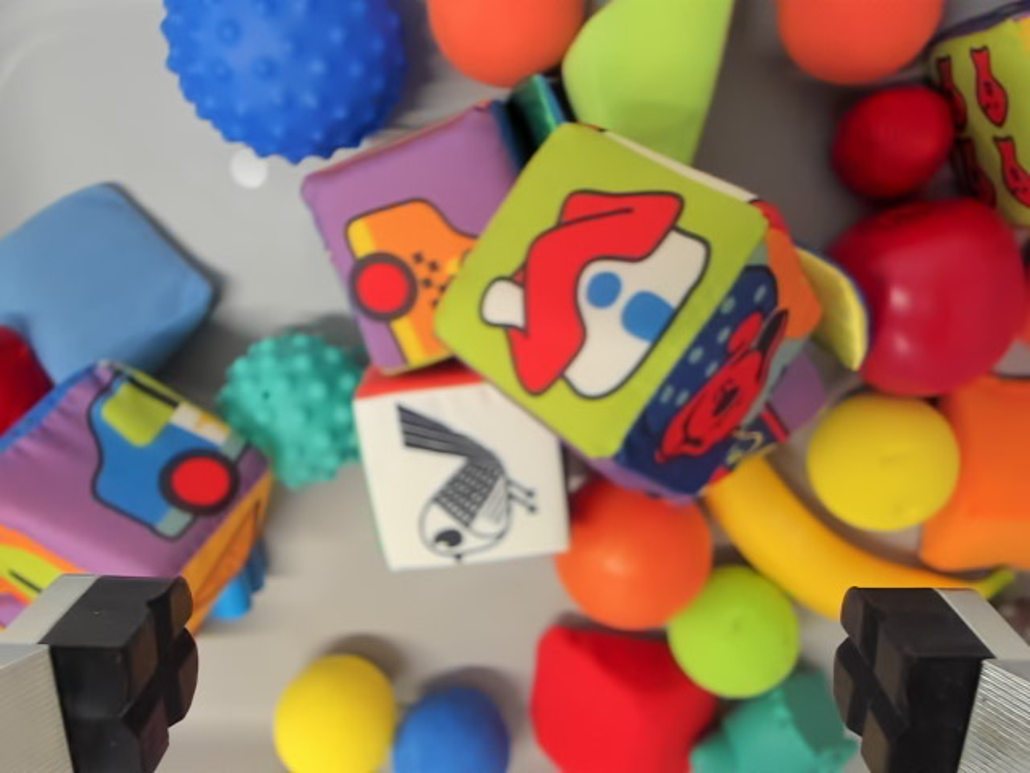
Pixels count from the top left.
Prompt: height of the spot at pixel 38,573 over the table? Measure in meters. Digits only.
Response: 0.112

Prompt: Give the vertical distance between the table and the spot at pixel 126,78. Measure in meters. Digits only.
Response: 0.000

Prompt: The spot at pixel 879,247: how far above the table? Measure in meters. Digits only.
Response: 0.048

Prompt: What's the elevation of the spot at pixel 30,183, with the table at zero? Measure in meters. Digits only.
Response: 0.000

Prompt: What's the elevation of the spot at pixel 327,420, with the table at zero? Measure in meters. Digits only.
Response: 0.054

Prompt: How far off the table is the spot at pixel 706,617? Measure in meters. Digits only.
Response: 0.046

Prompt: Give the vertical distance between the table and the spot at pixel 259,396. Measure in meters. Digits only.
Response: 0.057

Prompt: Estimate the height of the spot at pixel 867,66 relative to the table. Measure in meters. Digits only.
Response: 0.038

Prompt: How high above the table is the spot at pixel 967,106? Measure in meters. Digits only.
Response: 0.019

